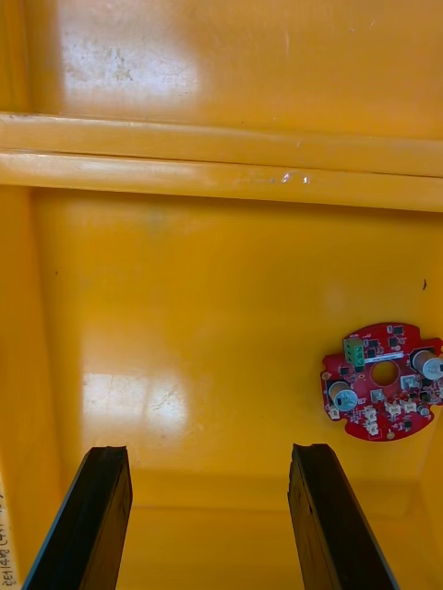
viewer distance to the surface at <246, 289> ... 24.8cm
the surface at <260, 192> to the surface at <108, 399> straight line ... 20.1cm
camera-to-surface at <108, 399> distance ... 27.8cm
the surface at <246, 289> → the surface at <27, 241> length ... 14.6cm
the surface at <188, 314> or the surface at <260, 192> nearer camera ... the surface at <260, 192>
farther from camera (the surface at <183, 481> vs the surface at <27, 241>) ... the surface at <183, 481>
the surface at <199, 289> depth ... 24.8cm
true distance the surface at <183, 481> to the surface at <199, 289> ... 17.4cm
